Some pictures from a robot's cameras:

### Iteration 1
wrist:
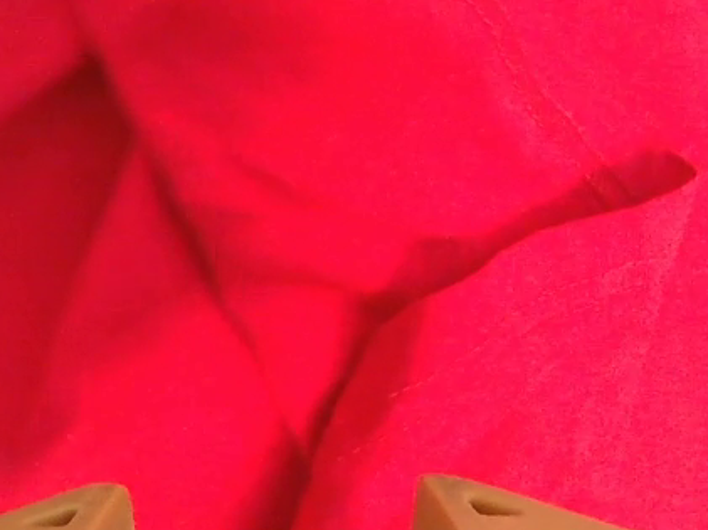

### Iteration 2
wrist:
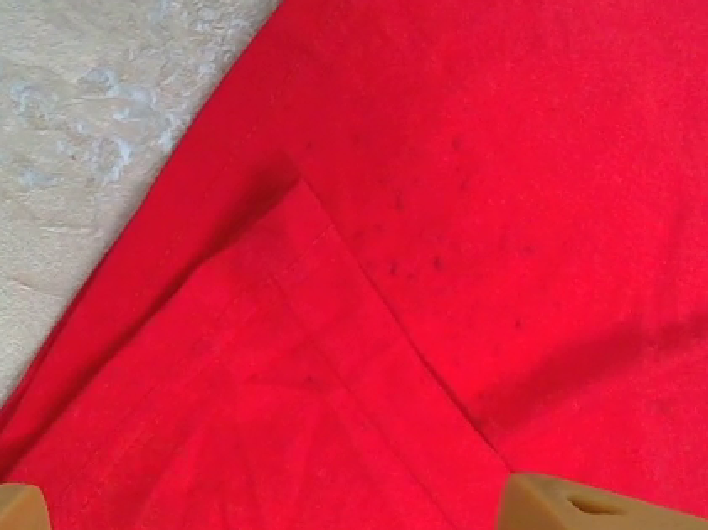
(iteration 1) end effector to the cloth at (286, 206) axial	5.3 cm
